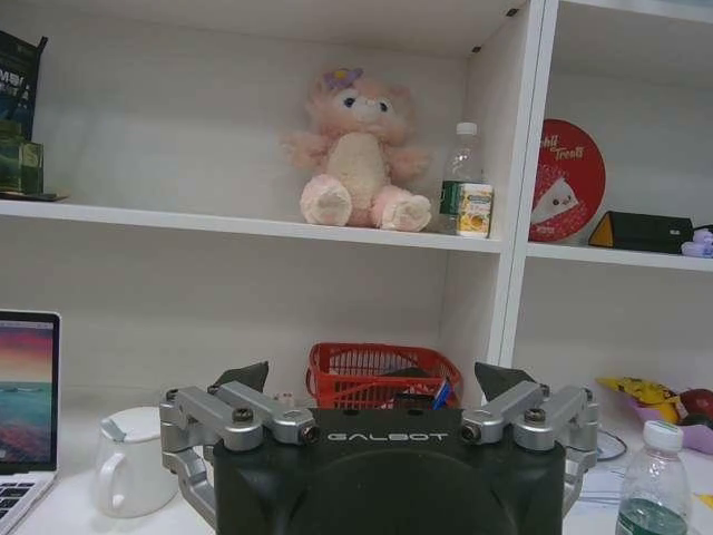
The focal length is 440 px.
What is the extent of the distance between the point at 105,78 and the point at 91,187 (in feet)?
0.639

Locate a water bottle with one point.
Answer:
(652,479)

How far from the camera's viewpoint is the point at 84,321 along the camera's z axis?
0.819 m

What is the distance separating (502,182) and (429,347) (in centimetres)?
38.3

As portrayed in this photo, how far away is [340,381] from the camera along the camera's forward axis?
0.691 meters

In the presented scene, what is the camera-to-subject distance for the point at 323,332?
86.1 cm

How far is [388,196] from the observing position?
2.176 feet

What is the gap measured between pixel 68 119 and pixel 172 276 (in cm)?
33.1

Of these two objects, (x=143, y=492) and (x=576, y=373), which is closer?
(x=143, y=492)

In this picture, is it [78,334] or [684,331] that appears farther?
[684,331]

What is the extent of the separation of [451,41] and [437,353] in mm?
562

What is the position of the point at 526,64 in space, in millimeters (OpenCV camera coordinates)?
(239, -282, 590)

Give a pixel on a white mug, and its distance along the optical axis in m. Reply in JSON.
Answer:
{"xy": [134, 457], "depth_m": 0.489}

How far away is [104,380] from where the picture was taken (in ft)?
2.740

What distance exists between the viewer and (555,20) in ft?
1.907

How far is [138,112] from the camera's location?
0.779 m

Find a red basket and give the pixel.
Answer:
(384, 373)

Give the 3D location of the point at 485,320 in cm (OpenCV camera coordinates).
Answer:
(20.3, 7.5, 66.1)

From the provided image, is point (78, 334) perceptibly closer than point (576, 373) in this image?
Yes

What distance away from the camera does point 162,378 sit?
84.4 centimetres
